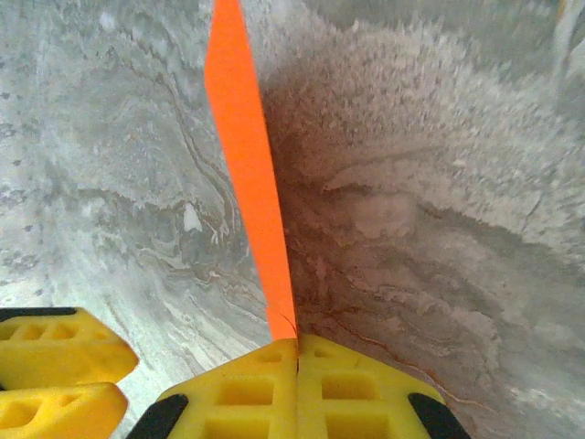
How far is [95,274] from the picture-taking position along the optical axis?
392 millimetres

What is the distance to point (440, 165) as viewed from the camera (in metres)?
0.11

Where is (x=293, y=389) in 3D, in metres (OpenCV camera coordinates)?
(0.000, 0.031, 0.066)

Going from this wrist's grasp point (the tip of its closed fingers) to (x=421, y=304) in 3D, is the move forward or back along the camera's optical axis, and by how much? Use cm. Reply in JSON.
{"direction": "forward", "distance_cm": 2.3}

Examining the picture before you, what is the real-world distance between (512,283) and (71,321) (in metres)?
0.17

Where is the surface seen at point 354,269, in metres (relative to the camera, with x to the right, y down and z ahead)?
(0.023, 0.019, 0.134)

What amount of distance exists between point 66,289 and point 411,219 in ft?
1.81

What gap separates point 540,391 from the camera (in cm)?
9.5

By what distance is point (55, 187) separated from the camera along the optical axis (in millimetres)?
477

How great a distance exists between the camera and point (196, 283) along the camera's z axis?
22.5cm

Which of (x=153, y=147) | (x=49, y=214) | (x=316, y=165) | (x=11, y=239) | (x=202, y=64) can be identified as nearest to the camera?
(x=316, y=165)

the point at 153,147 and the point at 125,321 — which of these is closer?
the point at 153,147

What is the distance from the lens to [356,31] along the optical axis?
120mm

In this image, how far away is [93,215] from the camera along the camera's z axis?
36.6cm

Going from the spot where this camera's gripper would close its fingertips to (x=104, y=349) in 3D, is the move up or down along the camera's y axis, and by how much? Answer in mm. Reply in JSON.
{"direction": "down", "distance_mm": 19}

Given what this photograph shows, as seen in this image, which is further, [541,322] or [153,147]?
[153,147]

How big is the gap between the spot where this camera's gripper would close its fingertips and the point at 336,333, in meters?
0.06

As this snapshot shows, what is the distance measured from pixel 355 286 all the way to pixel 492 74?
0.268 ft

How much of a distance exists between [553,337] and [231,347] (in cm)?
16.0

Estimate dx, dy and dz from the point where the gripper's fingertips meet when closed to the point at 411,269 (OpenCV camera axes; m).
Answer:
(0.038, -0.019, 0.024)

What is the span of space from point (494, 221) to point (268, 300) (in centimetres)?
10.7

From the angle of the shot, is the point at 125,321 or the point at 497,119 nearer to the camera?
the point at 497,119

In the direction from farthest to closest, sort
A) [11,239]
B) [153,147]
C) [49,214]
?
1. [11,239]
2. [49,214]
3. [153,147]

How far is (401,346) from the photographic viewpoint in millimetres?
124

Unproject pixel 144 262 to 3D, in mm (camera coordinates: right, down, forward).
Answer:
(-118, 34, 283)

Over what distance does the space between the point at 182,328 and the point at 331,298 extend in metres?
0.15

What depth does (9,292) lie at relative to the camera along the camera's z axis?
59.4cm
